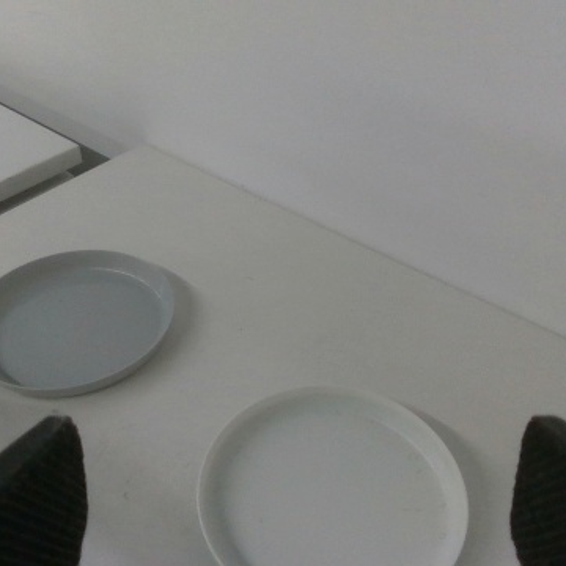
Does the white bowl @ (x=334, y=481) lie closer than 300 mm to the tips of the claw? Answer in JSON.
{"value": false}

